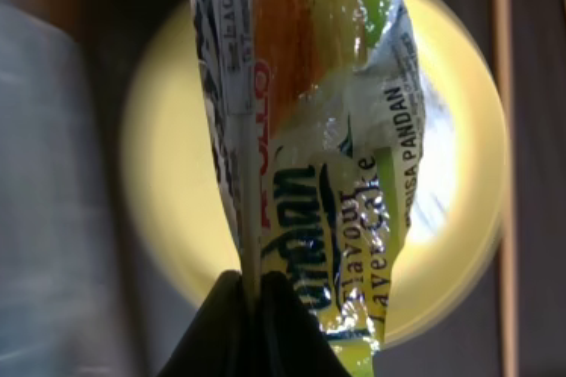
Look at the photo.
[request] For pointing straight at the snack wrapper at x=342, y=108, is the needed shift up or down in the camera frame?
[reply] Up.
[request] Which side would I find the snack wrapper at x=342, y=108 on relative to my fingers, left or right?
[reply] Right.
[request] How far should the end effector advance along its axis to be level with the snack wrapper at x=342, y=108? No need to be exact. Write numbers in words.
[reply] Two centimetres.
